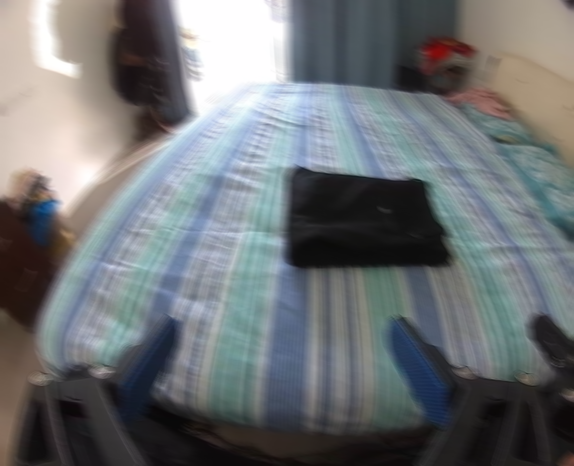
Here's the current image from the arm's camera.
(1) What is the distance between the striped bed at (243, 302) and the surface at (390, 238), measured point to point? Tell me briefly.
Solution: It's about 25.6 cm.
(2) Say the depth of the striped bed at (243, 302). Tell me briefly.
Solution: About 36.2 cm from the camera.
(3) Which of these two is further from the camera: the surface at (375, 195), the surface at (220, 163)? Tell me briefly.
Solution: I think the surface at (220, 163).
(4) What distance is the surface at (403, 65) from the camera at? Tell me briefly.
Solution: Roughly 189.9 cm.
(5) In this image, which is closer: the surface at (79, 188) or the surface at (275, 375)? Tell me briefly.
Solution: The surface at (275, 375), I think.
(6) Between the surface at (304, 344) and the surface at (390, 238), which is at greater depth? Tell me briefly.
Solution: The surface at (390, 238) is deeper.
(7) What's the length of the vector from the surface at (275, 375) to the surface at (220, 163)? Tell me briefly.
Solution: Straight line: 58.8 cm.
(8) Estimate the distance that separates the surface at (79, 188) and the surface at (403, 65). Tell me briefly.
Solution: Roughly 314.1 cm.
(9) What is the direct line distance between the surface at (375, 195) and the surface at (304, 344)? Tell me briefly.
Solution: Best guess: 31.4 cm.
